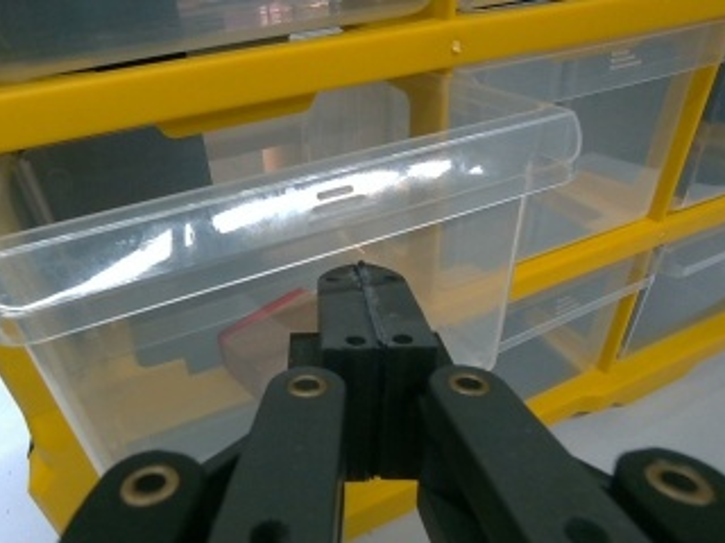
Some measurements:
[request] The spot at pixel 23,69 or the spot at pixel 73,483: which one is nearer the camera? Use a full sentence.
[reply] Comparing the spot at pixel 23,69 and the spot at pixel 73,483, the smaller distance from the camera belongs to the spot at pixel 23,69.
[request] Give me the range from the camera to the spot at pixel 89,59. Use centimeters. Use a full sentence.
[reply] The z-distance from the camera to the spot at pixel 89,59 is 10.1 cm.
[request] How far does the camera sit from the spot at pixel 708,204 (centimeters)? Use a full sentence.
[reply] The spot at pixel 708,204 sits 24.9 cm from the camera.
